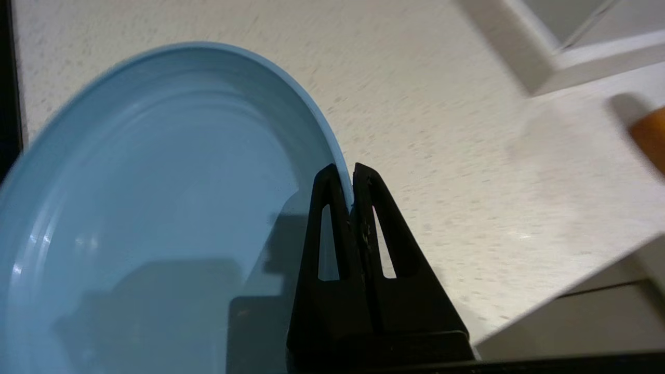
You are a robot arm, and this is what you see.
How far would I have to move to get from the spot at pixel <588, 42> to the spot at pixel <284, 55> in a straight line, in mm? 282
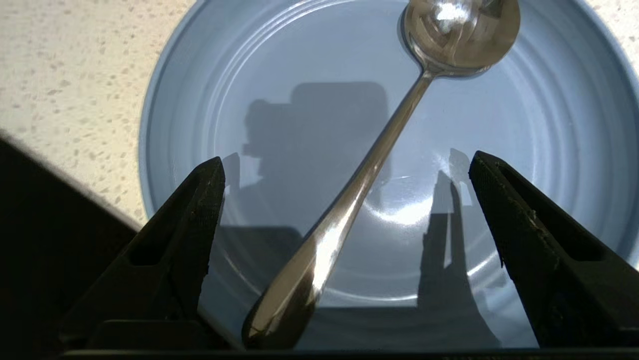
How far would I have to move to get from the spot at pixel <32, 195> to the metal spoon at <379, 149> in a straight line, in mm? 159
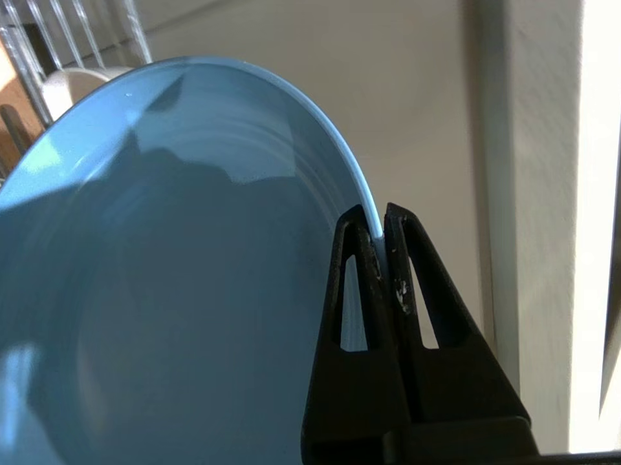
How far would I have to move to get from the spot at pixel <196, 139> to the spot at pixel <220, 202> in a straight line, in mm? 31
